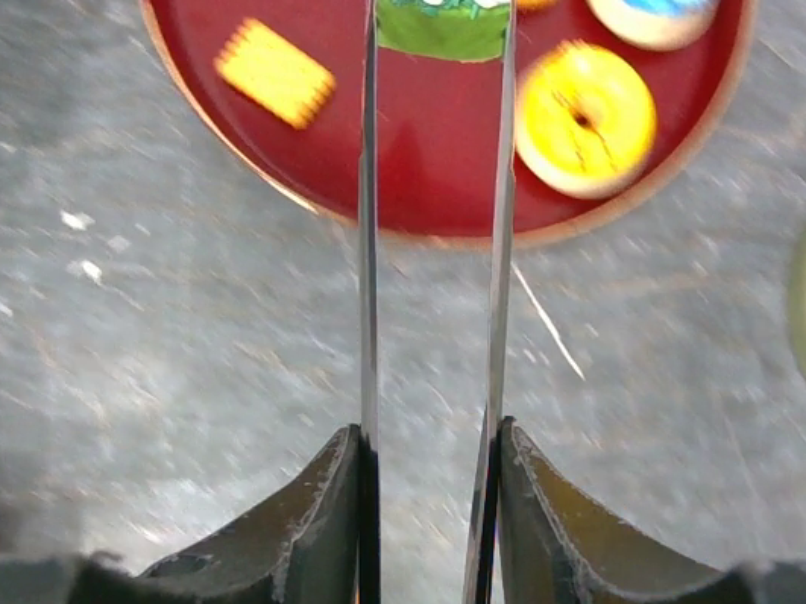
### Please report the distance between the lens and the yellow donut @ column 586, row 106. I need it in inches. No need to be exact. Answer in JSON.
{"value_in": 12}

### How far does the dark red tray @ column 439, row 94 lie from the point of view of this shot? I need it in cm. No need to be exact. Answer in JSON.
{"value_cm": 33}

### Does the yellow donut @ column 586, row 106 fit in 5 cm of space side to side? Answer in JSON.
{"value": false}

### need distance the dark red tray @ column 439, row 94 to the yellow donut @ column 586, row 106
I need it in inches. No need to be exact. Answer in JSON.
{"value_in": 3}

